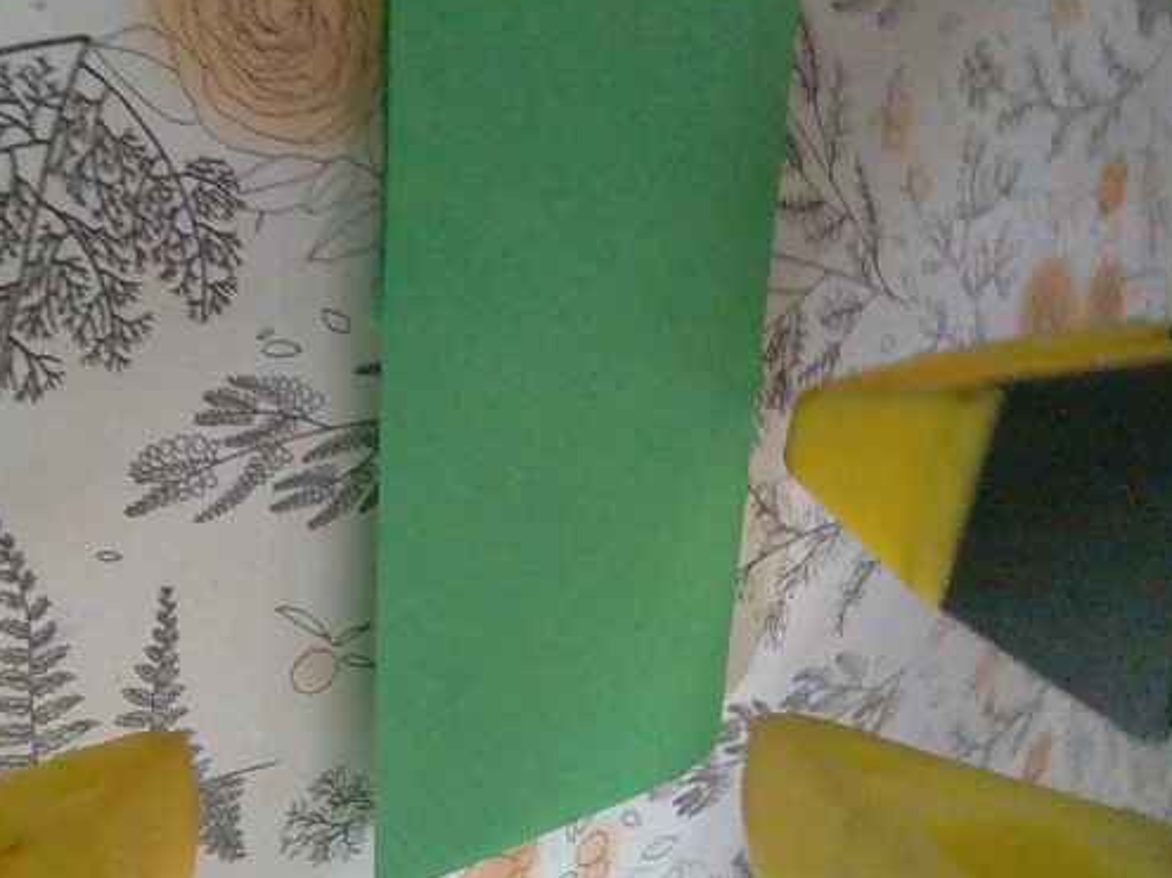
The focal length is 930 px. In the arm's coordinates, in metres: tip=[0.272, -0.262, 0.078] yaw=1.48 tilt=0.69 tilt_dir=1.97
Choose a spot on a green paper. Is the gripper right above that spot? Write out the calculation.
Green paper: at (595, 15)
Spot straight below the gripper: (231, 606)
Offset right in the picture ≈ 0.068 m
Offset up in the picture ≈ 0.096 m
Picture right, in the arm's axes = (cos(yaw), sin(yaw)) = (cos(1.48), sin(1.48)) = (0.091, 0.996)
Picture up, in the arm's axes = (-sin(yaw), cos(yaw)) = (-0.996, 0.091)
Move = offset right * picture right + offset up * picture up = 0.068 * (0.091, 0.996) + 0.096 * (-0.996, 0.091) = (-0.089, 0.076) m
New position = tip + move = (0.272, -0.262) + (-0.089, 0.076) = (0.183, -0.186) m
Distance to move = sqrt((-0.089)^2 + 0.076^2) = 0.117 m
Lined up (within 0.02 m)? 0.117 >= 0.02, so no
